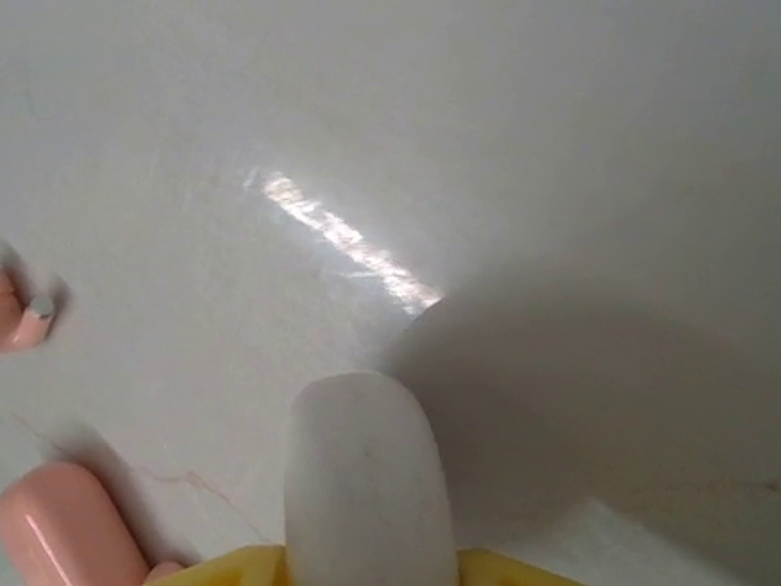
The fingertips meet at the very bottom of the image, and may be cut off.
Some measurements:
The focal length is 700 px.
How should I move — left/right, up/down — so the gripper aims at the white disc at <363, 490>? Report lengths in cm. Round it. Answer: 0 cm left, then 2 cm up
